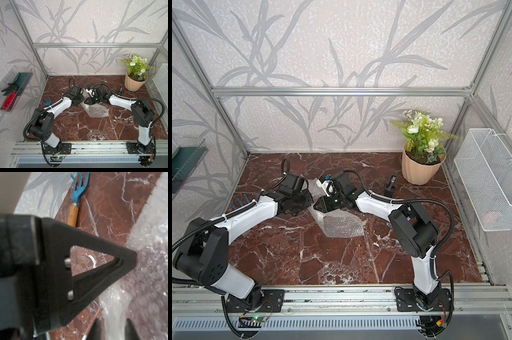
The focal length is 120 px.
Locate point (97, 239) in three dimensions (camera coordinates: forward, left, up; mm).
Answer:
(87, -10, 11)

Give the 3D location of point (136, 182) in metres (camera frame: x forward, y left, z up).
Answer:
(0.224, -0.104, 0.137)

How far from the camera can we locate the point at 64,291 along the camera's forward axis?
8.0 cm

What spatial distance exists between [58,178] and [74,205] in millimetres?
194

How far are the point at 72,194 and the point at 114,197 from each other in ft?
0.60

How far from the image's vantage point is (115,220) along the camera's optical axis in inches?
9.80

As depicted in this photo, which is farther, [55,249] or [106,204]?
[106,204]

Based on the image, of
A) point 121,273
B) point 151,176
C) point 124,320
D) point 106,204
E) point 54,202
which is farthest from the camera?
point 54,202

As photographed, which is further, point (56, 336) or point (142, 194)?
point (56, 336)

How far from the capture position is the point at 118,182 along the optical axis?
0.26 meters

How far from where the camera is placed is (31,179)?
0.47 meters

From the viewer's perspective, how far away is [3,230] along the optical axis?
5.4 centimetres

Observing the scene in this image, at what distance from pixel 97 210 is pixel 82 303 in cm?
25.8

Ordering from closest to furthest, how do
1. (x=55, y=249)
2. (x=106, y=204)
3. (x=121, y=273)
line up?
(x=55, y=249), (x=121, y=273), (x=106, y=204)

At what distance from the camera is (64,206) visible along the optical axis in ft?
1.50

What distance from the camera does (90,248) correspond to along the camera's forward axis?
0.09m

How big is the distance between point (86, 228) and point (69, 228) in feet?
0.83

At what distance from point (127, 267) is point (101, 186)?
270 mm

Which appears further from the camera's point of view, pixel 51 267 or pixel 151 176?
pixel 151 176

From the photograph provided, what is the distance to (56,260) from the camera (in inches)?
2.91

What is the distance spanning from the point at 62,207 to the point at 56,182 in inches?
3.98

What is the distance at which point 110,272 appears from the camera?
10.4 cm

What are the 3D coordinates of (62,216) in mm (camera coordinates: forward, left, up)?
(449, 70, 129)
